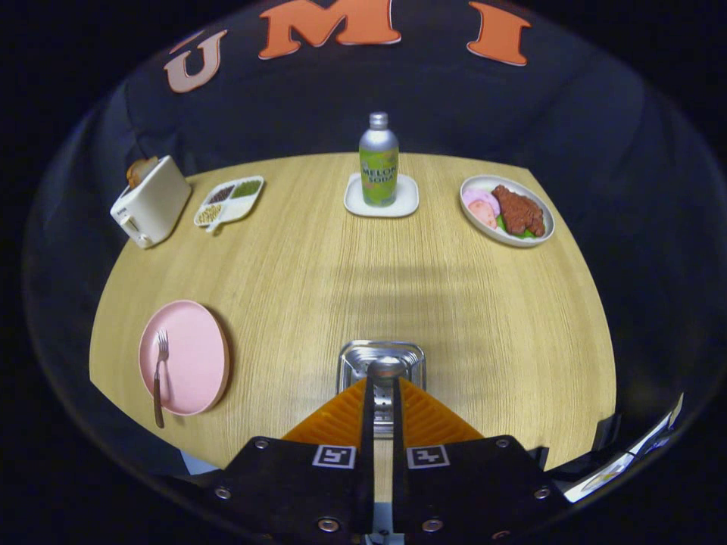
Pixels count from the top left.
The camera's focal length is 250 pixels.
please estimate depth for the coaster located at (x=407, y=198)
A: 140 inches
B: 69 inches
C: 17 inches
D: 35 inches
C: 17 inches
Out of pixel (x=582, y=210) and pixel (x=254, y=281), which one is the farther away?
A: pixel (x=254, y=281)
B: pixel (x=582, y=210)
B: pixel (x=582, y=210)
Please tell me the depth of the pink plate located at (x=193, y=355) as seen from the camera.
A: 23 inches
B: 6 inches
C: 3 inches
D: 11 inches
D: 11 inches
